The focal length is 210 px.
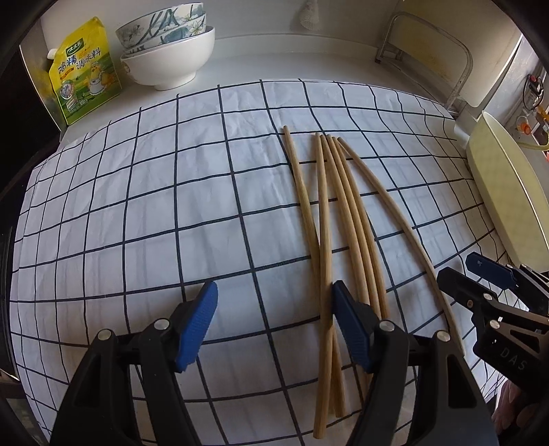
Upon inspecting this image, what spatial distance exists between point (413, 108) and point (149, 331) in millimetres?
363

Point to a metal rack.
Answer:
[469, 61]

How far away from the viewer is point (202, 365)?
0.338 ft

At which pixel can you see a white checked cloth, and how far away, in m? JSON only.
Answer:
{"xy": [137, 213], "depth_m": 0.140}

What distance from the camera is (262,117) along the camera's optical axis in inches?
7.37

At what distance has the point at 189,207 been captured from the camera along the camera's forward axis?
0.474ft

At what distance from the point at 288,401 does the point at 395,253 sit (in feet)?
0.423

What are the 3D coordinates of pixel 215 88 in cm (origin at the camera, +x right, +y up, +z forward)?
(-6.3, 15.5, 18.5)

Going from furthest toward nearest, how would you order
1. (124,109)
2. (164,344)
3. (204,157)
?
1. (124,109)
2. (204,157)
3. (164,344)

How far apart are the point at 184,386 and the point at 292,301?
0.297ft

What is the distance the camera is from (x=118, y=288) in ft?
0.381

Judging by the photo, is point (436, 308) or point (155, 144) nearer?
point (436, 308)

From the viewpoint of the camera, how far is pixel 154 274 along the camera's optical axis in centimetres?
12.3

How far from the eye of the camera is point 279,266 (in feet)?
0.429

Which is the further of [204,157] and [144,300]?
[204,157]

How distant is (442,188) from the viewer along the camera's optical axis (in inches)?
6.87

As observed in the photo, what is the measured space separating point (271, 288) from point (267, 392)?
6.7 cm

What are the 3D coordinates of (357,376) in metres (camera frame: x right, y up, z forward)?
(0.054, -0.094, 0.103)

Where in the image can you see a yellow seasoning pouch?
(82,89)

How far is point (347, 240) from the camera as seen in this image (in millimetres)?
142
